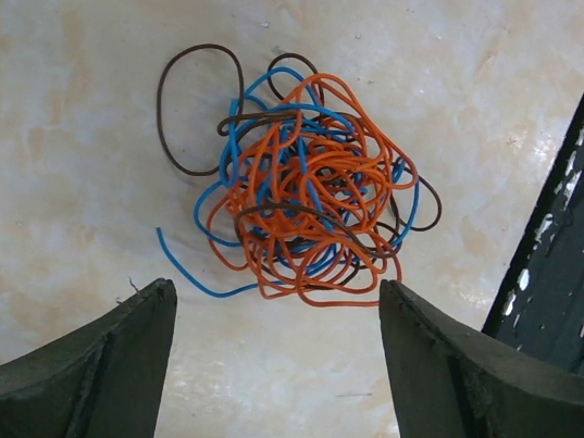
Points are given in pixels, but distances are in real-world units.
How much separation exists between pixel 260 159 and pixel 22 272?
122 millimetres

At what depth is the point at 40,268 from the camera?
0.20 metres

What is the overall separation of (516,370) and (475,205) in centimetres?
19.1

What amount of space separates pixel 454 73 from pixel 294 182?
4.96 inches

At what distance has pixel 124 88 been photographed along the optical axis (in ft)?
0.67

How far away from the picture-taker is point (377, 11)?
0.23 m

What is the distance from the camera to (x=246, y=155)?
172mm

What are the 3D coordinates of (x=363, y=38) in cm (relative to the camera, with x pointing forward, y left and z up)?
(23.1, -3.5, 8.7)

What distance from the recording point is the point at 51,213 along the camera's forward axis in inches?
8.01

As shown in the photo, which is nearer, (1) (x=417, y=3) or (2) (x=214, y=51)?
(2) (x=214, y=51)

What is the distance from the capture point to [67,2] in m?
0.20

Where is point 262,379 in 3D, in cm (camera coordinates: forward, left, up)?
(23.8, 1.5, -8.3)

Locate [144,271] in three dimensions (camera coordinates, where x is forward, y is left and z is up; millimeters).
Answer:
(217, 69, -24)

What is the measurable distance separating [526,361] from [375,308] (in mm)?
164

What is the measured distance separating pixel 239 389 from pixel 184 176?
11.1 cm

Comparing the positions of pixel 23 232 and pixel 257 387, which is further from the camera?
pixel 257 387

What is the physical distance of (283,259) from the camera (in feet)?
0.59

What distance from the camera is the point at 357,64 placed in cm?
23.1

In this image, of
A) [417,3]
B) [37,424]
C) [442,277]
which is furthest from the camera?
[442,277]

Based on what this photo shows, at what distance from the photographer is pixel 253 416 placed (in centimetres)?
24.0

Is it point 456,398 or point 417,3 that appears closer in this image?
point 456,398

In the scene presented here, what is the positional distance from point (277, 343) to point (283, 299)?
24mm

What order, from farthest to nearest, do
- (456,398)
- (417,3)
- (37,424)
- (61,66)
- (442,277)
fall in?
(442,277)
(417,3)
(61,66)
(456,398)
(37,424)
